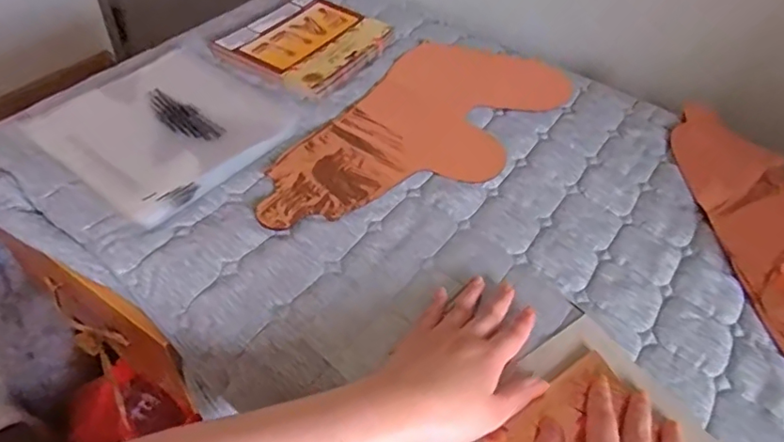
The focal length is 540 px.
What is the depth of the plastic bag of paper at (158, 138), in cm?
59.0
